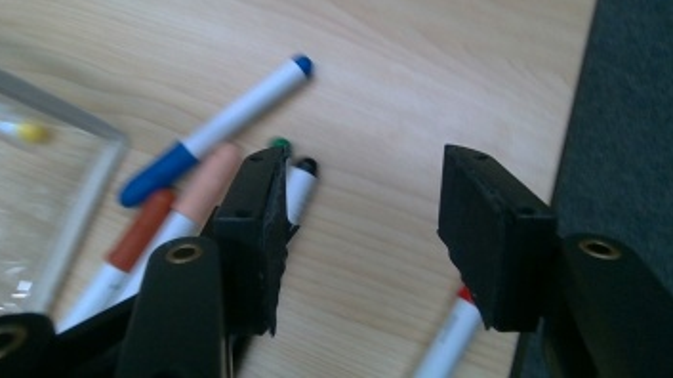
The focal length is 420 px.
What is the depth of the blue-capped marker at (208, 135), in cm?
23.7
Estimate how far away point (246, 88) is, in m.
0.260
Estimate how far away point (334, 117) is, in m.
0.253
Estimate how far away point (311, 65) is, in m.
0.254
